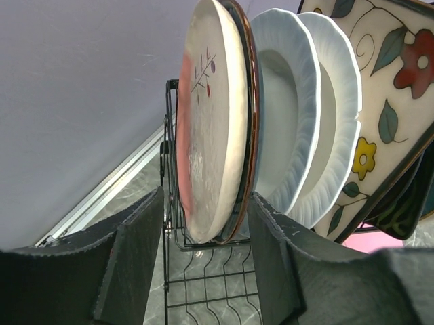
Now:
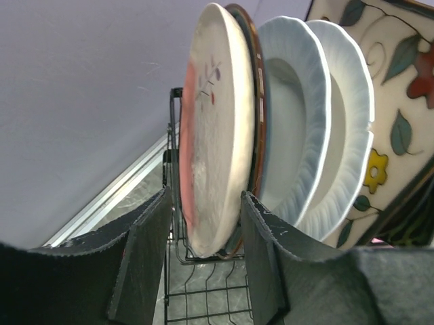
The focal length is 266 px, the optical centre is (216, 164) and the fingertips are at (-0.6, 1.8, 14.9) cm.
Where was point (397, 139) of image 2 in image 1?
[384, 127]
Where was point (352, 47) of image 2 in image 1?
[341, 39]
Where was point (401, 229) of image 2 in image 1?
[390, 214]
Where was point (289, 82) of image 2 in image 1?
[282, 74]
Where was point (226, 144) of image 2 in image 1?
[222, 135]
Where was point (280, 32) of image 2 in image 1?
[273, 24]
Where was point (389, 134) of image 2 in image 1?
[377, 123]
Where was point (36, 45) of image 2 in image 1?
[33, 38]
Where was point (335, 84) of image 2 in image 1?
[325, 74]
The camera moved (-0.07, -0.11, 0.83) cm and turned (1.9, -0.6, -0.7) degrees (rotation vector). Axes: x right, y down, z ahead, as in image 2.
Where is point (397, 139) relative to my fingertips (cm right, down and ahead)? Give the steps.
Same point in image 1: (384, 127)
Lens distortion: small
Without the rotation = (384, 127) rotated by (-1.9, 0.6, 0.7) degrees = (388, 138)
Shift in x = 388 - 397 = -9 px, too small to triangulate
Depth: about 18.6 cm
Right of the camera: about 12.8 cm
Down from the camera: about -1.8 cm
Offset = (right, down, depth) - fingertips = (12.8, -1.8, 18.6) - (-0.6, 1.8, 14.9) = (13.4, -3.6, 3.7) cm
Would the fingertips close on that exact spot? no
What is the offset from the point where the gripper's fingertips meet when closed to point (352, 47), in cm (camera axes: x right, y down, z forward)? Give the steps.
Same point in image 1: (341, 39)
Lens distortion: small
Without the rotation = (341, 39) rotated by (-1.9, 0.6, 0.7) degrees = (344, 51)
Shift in x = 344 - 352 = -8 px, too small to triangulate
Depth: about 17.8 cm
Right of the camera = (x - centre x) * depth / focal length = (352 - 216) * 17.8 / 266 = 9.1 cm
Down from the camera = (y - centre y) * depth / focal length = (47 - 164) * 17.8 / 266 = -7.8 cm
Offset = (right, down, depth) - fingertips = (9.1, -7.8, 17.8) - (-0.6, 1.8, 14.9) = (9.7, -9.6, 2.9) cm
Would the fingertips close on that exact spot? no
